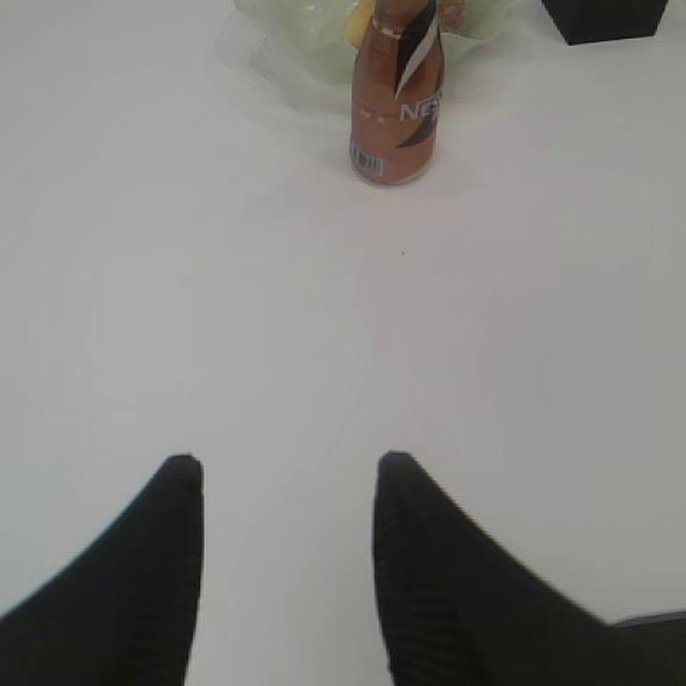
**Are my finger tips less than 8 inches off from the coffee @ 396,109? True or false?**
False

